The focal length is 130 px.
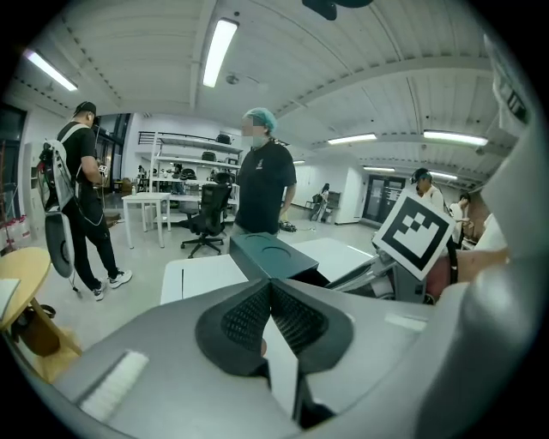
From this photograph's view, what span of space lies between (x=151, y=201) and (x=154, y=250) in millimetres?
724

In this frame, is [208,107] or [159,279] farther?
[208,107]

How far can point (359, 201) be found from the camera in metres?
5.35

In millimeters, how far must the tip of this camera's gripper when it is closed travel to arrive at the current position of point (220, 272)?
284

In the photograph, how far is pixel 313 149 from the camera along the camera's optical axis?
422.6 centimetres

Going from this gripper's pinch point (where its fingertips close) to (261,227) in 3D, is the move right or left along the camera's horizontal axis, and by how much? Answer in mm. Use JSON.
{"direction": "left", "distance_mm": 78}

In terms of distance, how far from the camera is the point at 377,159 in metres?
3.90

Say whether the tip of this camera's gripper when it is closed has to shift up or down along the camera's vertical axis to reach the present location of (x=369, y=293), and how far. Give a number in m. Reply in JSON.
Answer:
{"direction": "down", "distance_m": 0.037}

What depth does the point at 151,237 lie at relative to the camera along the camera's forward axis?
1.77m

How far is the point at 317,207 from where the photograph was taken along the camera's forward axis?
4.92 metres

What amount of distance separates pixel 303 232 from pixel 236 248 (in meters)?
3.23

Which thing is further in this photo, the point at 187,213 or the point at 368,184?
the point at 368,184

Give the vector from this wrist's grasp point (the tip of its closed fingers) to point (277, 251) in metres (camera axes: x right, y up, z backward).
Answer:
(0.011, -0.041, -0.242)

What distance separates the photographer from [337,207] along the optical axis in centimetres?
476.7

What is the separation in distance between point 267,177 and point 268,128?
35.2cm

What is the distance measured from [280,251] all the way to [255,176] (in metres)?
0.63

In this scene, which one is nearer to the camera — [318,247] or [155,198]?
[318,247]

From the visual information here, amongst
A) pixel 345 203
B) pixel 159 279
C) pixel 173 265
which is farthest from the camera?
pixel 345 203

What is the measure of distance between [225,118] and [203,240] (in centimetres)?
302.9

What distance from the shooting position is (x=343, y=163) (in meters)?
4.43

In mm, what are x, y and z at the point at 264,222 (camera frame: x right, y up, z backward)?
(-44, -36, -937)

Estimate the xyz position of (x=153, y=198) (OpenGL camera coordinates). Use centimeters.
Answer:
(-163.2, 26.6, -142.7)

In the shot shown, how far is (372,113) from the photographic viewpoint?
68.34 inches

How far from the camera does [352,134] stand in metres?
2.78

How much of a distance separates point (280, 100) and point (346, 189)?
3.92 metres

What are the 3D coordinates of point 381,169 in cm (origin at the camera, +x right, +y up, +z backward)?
(419.6, 183.6, -386.4)

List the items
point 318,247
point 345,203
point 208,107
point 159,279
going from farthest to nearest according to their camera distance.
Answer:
point 345,203, point 208,107, point 159,279, point 318,247
